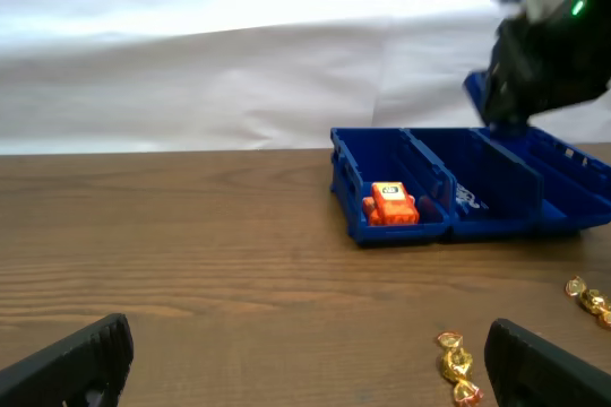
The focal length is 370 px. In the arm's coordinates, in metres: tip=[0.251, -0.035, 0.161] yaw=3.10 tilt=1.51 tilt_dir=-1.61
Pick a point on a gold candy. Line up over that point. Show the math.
Gold candy: at (456, 361)
Spot straight below the gripper: below the picture
Offset right in the picture ≈ 0.115 m
Offset up in the picture ≈ 0.118 m
Picture right, in the arm's axes = (cos(yaw), sin(yaw)) = (cos(3.10), sin(3.10)) = (-0.999, 0.042)
Picture up, in the arm's axes = (-sin(yaw), cos(yaw)) = (-0.042, -0.999)
Move = offset right × picture right + offset up × picture up = 0.115 × (-0.999, 0.042) + 0.118 × (-0.042, -0.999) = (-0.120, -0.113) m
Goal = tip + move = (0.251, -0.035) + (-0.120, -0.113) = (0.131, -0.148) m
Distance to move = √((-0.120)² + (-0.113)²) = 0.165 m
Lined up already (within 0.02 m)? 0.165 ≥ 0.02, so no
